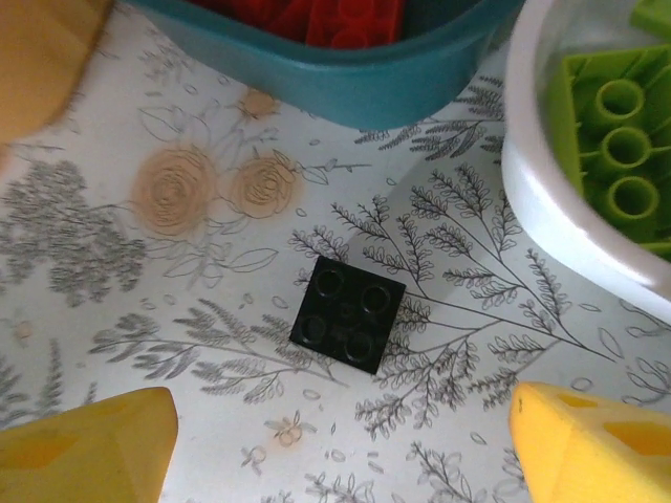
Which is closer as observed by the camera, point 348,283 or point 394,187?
point 348,283

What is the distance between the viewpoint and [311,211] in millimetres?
164

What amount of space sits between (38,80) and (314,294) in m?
0.15

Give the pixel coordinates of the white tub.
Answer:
[547, 215]

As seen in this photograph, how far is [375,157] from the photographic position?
0.16 meters

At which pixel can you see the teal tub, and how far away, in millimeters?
(346, 79), 108 millimeters

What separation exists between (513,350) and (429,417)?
1.50 inches

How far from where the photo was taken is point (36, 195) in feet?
0.62

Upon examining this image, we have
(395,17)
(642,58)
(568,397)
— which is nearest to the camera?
(568,397)

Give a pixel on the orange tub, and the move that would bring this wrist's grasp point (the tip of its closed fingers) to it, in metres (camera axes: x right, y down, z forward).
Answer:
[37,52], offset (-0.124, -0.116, 0.072)

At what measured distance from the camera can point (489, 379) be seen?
0.14 meters

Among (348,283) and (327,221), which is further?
(327,221)

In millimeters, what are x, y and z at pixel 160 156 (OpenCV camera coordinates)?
(-79, -42, 181)

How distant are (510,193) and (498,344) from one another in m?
0.05

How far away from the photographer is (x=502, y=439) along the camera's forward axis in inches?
5.52

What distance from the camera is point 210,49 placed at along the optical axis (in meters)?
0.13

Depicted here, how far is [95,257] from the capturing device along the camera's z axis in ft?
0.59

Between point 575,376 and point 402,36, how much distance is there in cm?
14.5

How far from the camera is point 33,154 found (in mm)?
194

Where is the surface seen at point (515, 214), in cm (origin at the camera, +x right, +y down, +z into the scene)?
(6.1, -1.3, 14.1)
